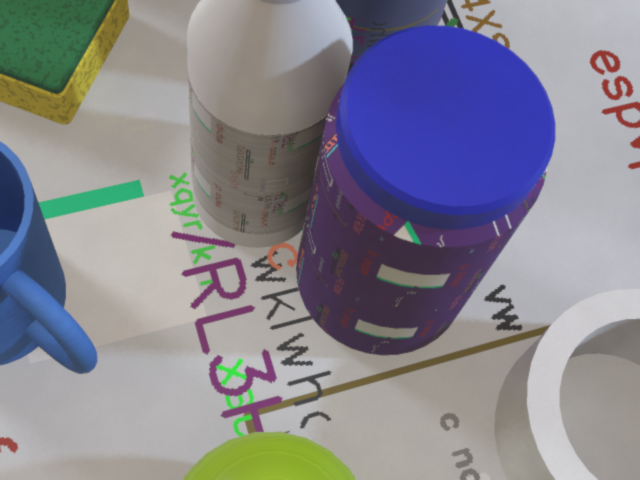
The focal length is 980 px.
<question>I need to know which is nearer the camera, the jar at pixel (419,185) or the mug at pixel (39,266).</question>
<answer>jar</answer>
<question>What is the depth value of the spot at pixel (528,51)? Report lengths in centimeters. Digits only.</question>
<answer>50.9</answer>
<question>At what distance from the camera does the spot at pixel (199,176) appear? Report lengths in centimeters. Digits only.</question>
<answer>41.4</answer>
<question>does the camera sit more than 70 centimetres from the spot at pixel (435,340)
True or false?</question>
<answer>false</answer>
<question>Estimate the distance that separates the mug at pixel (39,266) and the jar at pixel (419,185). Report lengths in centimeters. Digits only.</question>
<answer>15.6</answer>
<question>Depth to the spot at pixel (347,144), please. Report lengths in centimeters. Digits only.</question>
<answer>31.0</answer>
